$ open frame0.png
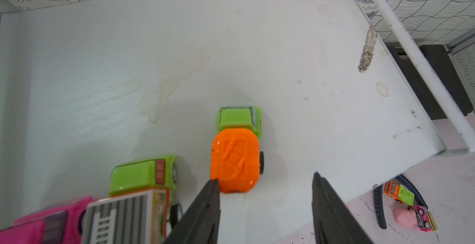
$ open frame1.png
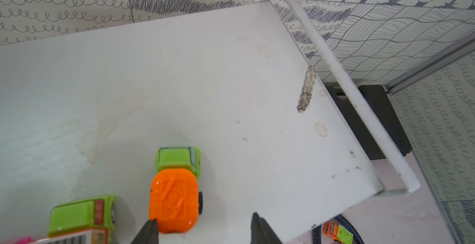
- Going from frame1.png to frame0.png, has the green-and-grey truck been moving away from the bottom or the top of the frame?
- the bottom
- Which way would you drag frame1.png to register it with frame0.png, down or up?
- up
